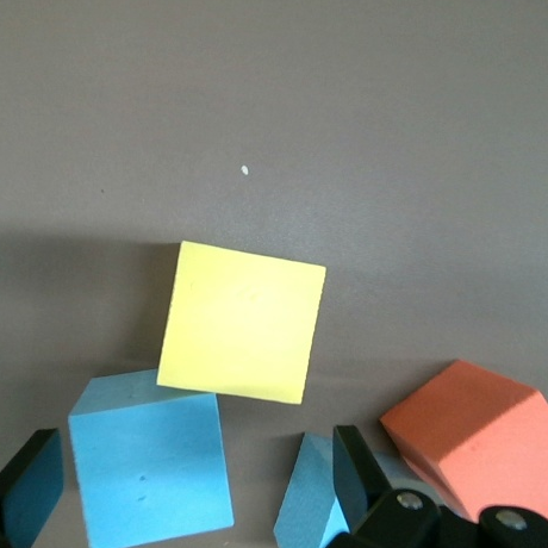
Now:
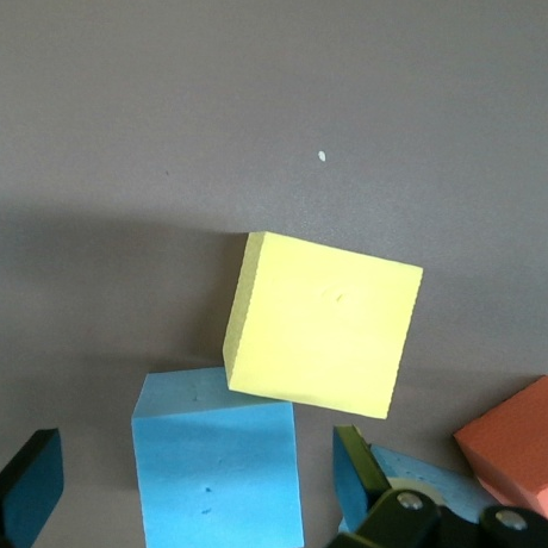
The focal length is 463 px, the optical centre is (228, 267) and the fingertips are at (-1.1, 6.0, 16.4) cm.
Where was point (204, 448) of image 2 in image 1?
[137, 440]
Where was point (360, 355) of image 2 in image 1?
[274, 347]
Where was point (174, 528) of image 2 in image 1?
[113, 516]
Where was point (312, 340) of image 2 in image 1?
[230, 336]
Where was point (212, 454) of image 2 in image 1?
[145, 445]
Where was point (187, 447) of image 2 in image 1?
[121, 440]
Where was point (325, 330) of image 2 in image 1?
[241, 327]
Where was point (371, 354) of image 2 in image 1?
[283, 346]
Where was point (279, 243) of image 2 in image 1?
[195, 250]
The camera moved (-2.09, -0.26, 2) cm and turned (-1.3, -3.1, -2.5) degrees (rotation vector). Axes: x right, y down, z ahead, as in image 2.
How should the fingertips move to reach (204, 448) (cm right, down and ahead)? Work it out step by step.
In image 1: (137, 440)
Lens distortion: small
Corrected for the turn = (137, 440) rotated by (1.3, 3.1, 2.5) degrees = (156, 423)
Parallax in x = 156 - 204 = -48 px
Pixels from centre = 156 - 228 = -72 px
Depth = (focal length * move right - pixels from centre * move ahead) / parallax = (463 * (-2.09) - (-72) * 2) / (-48) = (-967.67 - (-144)) / (-48) = -823.67 / (-48) = 17.2 cm
Right of the camera = (x - centre x) * depth / focal length = (204 - 228) * 17.2 / 463 = -0.9 cm
Down from the camera = (y - centre y) * depth / focal length = (448 - 267) * 17.2 / 463 = 6.7 cm
From the fingertips = (right, down, depth) - fingertips = (-0.9, 6.7, 17.2) - (-1.1, 6.0, 16.4) = (0.2, 0.7, 0.8) cm
Would closing now pinch that exact spot? maybe
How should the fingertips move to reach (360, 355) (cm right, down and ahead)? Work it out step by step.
In image 1: (274, 347)
Lens distortion: small
Corrected for the turn = (274, 347) rotated by (1.3, 3.1, 2.5) degrees = (296, 339)
Parallax in x = 296 - 360 = -64 px
Pixels from centre = 296 - 228 = 68 px
Depth = (focal length * move right - pixels from centre * move ahead) / parallax = (463 * (-2.09) - 68 * 2) / (-64) = (-967.67 - 136) / (-64) = -1103.67 / (-64) = 17.2 cm
Right of the camera = (x - centre x) * depth / focal length = (360 - 228) * 17.2 / 463 = 4.9 cm
Down from the camera = (y - centre y) * depth / focal length = (355 - 267) * 17.2 / 463 = 3.3 cm
From the fingertips = (right, down, depth) - fingertips = (4.9, 3.3, 17.2) - (-1.1, 6.0, 16.4) = (6.0, -2.7, 0.8) cm
Would closing now pinch that exact spot? no
